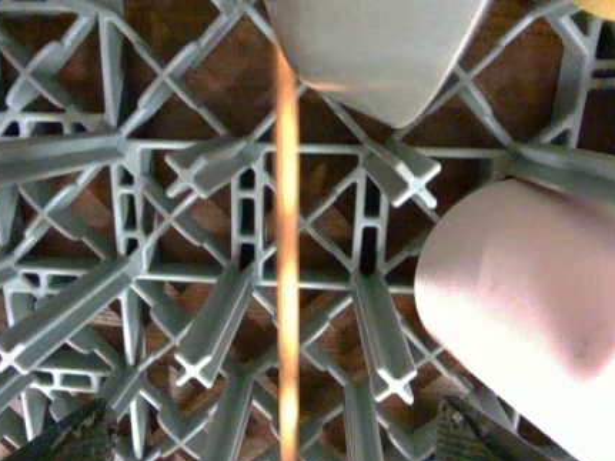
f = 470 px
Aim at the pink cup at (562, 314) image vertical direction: up
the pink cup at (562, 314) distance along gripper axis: 2.0 cm
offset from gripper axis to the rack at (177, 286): left 4.4 cm, then down 3.1 cm
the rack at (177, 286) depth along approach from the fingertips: 11.0 cm
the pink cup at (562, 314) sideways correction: right 6.7 cm
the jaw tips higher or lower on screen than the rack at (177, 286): lower
